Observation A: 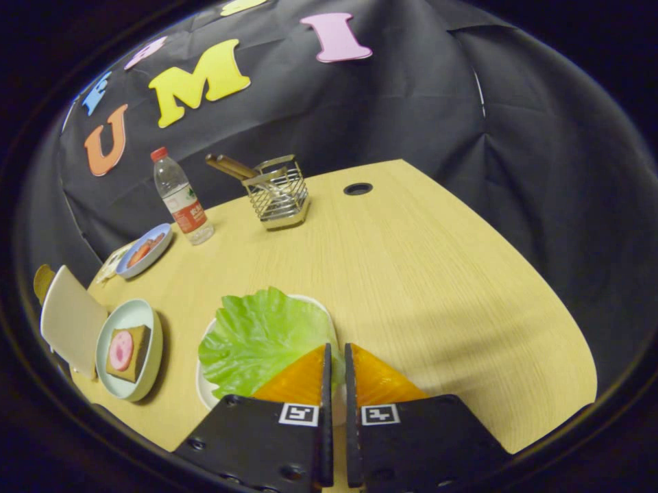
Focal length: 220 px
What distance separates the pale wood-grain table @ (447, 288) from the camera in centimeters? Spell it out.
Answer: Eighteen centimetres
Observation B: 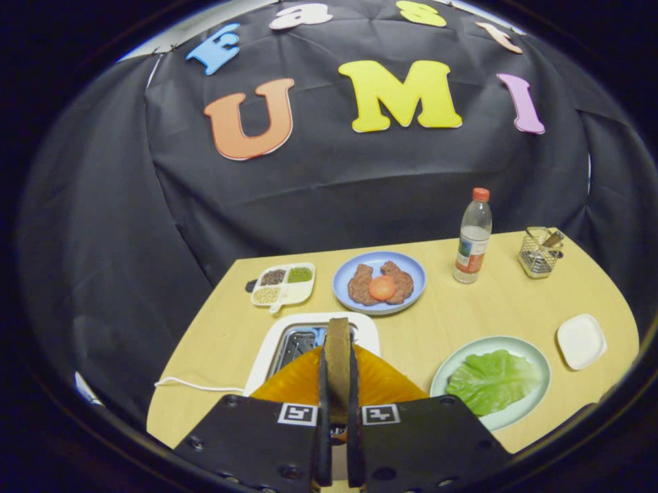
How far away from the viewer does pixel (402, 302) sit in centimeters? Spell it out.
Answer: Forty-one centimetres
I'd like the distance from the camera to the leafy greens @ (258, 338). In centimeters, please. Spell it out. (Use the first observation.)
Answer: Sixteen centimetres
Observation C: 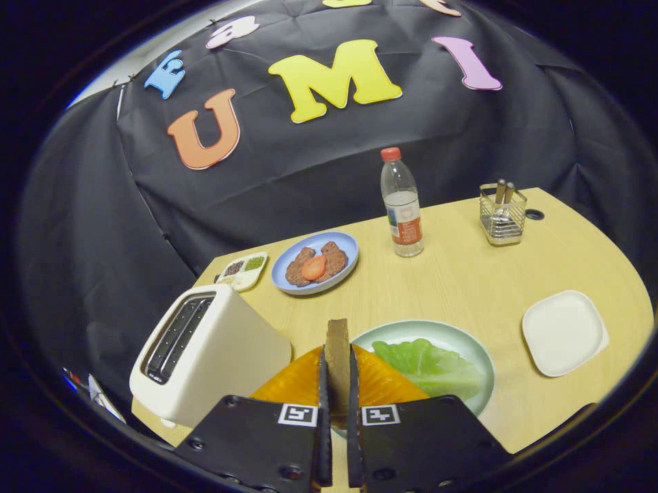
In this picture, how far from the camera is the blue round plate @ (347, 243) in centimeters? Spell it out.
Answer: Fifty-two centimetres
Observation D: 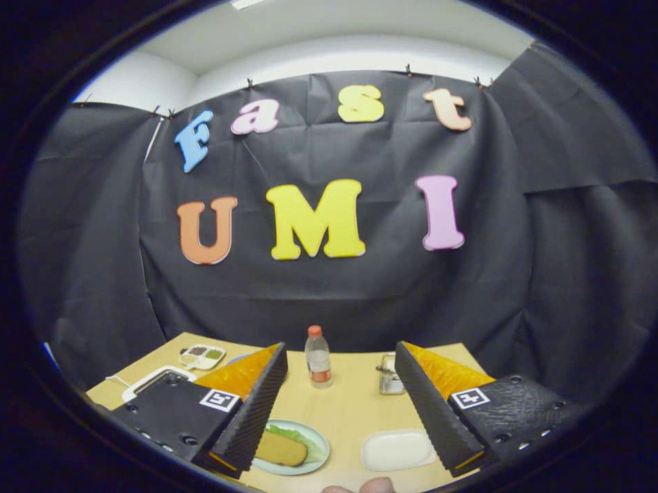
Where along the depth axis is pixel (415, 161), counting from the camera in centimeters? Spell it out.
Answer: Seventy-four centimetres
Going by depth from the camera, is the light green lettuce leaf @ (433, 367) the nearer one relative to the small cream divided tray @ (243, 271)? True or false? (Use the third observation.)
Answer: True
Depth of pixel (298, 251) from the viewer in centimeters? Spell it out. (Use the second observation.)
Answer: Eighty-two centimetres
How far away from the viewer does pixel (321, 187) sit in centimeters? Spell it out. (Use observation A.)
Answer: Forty-four centimetres
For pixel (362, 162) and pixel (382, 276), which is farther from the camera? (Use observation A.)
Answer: Pixel (362, 162)
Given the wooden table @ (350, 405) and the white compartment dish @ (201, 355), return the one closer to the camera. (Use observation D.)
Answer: The wooden table
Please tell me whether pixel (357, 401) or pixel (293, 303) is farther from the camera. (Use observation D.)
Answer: Pixel (293, 303)
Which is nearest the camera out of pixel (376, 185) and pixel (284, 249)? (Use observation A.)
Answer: Pixel (284, 249)
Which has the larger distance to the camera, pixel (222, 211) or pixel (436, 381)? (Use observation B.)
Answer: Pixel (222, 211)
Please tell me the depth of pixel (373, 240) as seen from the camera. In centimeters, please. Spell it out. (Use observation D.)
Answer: Seventy-nine centimetres
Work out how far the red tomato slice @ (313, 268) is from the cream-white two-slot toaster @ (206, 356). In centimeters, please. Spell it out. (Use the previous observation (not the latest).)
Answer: Thirty-two centimetres
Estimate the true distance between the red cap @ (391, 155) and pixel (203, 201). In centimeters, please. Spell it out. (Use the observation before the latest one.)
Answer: Seventy-four centimetres
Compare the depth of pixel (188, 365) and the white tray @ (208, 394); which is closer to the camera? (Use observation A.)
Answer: The white tray @ (208, 394)
